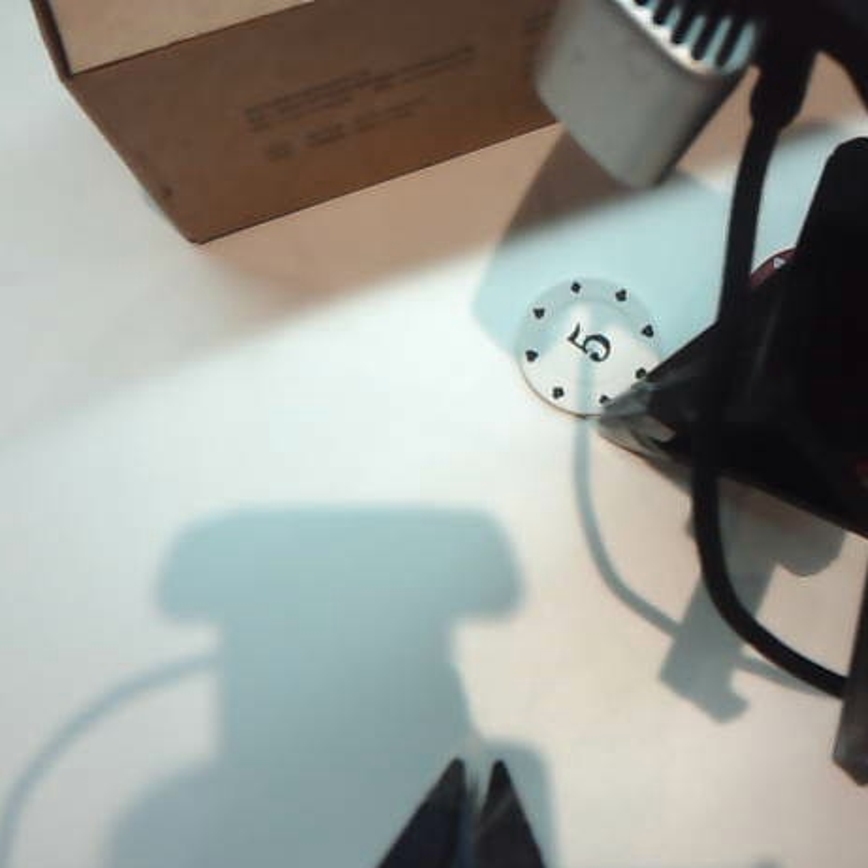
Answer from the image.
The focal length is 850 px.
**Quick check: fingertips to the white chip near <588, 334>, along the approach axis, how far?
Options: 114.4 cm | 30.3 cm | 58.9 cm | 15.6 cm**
15.6 cm

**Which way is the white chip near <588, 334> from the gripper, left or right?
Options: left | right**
right

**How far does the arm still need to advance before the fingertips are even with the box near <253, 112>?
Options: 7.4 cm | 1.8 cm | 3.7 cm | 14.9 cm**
14.9 cm

